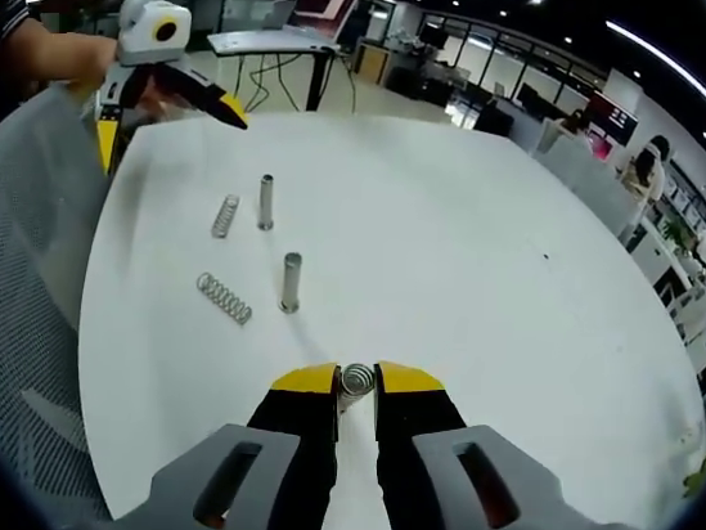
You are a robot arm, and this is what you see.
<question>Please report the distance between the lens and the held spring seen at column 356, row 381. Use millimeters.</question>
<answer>Roughly 121 mm from the viewpoint.</answer>
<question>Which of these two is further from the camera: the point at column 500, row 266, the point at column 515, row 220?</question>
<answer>I'd go with the point at column 515, row 220.</answer>
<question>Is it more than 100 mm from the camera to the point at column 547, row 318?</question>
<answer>yes</answer>
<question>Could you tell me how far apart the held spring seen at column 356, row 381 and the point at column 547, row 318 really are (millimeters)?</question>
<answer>278 mm</answer>
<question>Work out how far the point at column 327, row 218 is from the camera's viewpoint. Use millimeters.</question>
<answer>That's 294 mm.</answer>
